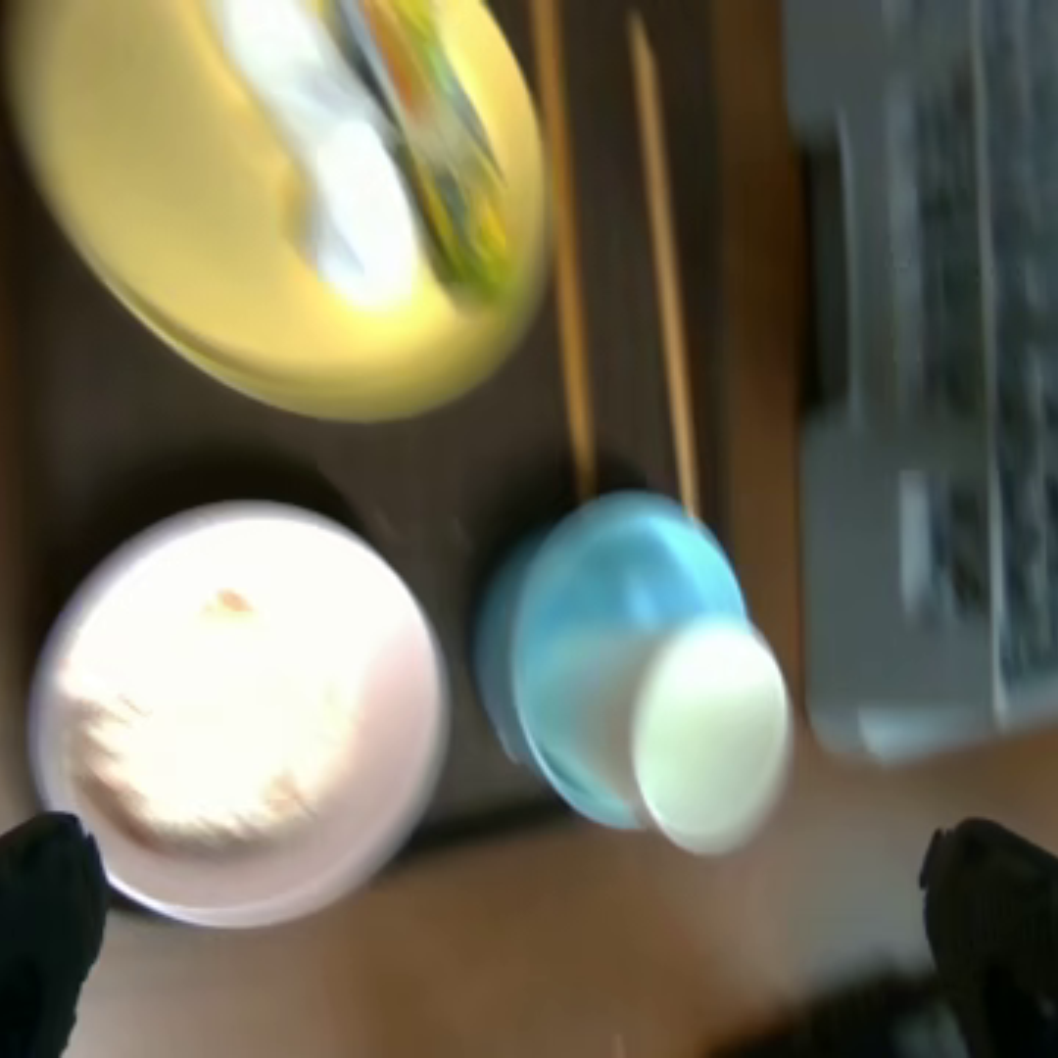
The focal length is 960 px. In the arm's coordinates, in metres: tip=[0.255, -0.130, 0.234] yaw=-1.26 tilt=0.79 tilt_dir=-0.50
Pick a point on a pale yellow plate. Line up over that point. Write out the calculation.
Pale yellow plate: at (168, 177)
Going straight down, the gripper lands at: (66, 681)
Gap right in the image ~ 0.031 m
Gap up in the image ~ 0.158 m
Image right, in the arm's axes = (cos(yaw), sin(yaw)) = (cos(-1.26), sin(-1.26)) = (0.306, -0.952)
Image up, in the arm's axes = (-sin(yaw), cos(yaw)) = (0.952, 0.306)
Move = gap right * image right + gap up * image up = 0.031 * (0.306, -0.952) + 0.158 * (0.952, 0.306) = (0.160, 0.019) m
Target = tip + move = (0.255, -0.130) + (0.160, 0.019) = (0.415, -0.111) m
Length of the move = sqrt(0.160**2 + 0.019**2) = 0.161 m
Lined up before moving (within 0.02 m)? 0.161 >= 0.02, so no
